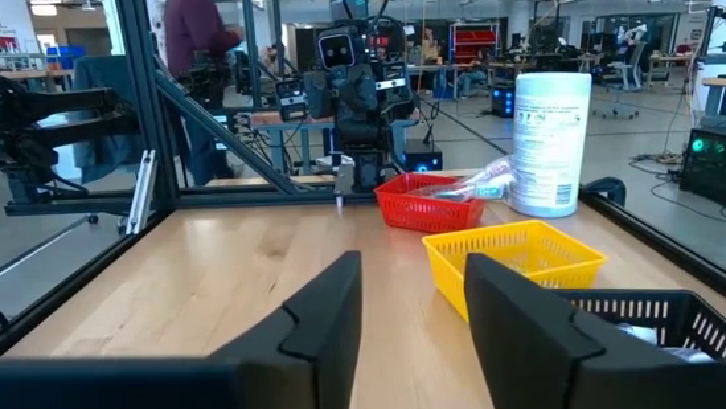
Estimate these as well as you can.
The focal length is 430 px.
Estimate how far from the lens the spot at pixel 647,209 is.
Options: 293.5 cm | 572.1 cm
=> 293.5 cm
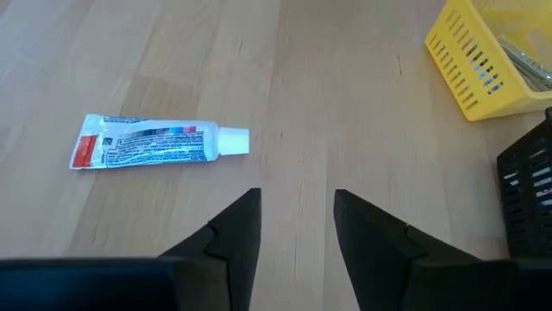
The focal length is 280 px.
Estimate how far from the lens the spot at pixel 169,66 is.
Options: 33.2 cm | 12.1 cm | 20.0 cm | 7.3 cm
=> 20.0 cm
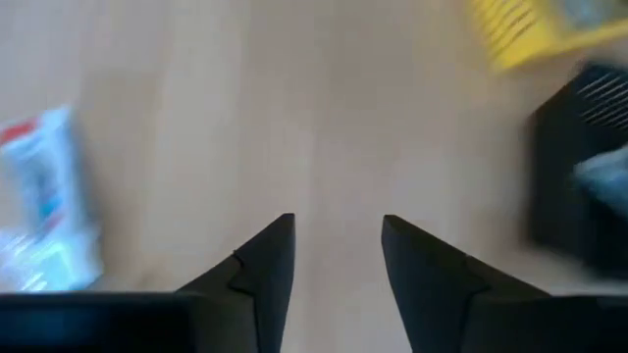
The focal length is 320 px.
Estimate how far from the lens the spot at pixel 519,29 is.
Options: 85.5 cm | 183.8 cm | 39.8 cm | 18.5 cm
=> 18.5 cm
